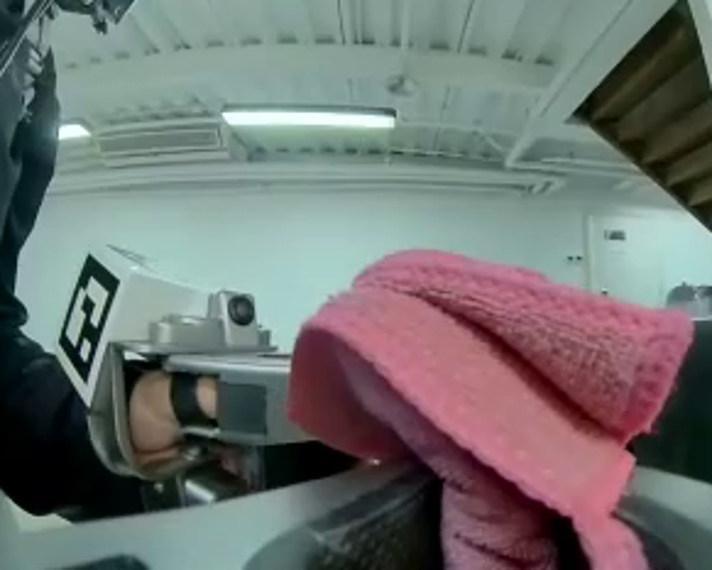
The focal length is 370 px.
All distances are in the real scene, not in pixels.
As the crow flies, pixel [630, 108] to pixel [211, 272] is 399.7 centimeters.
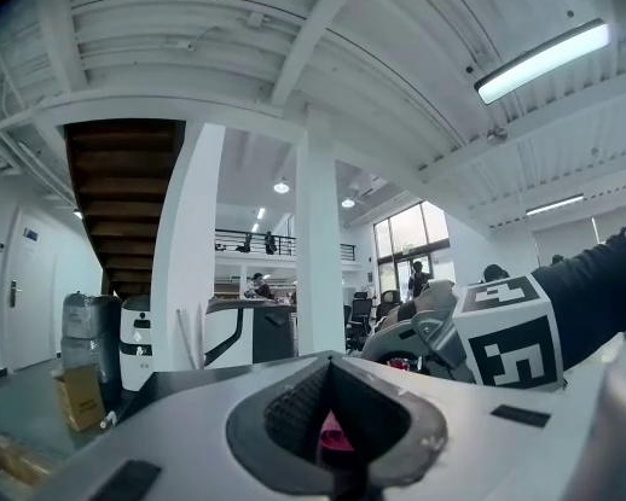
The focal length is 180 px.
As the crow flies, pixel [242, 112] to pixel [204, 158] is 62.4 centimeters.
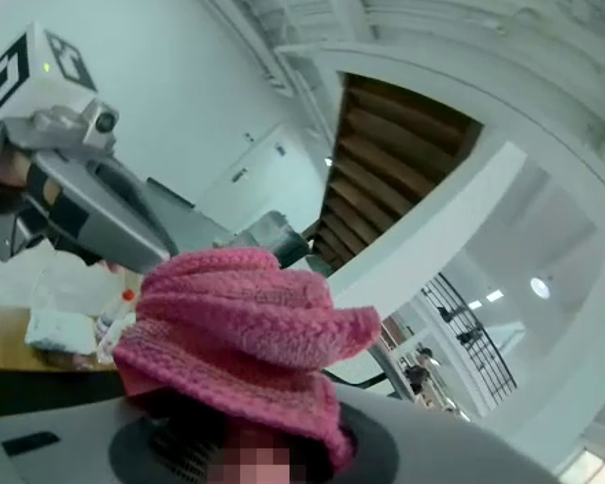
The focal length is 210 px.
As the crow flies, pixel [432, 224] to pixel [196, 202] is 340.4 centimeters.
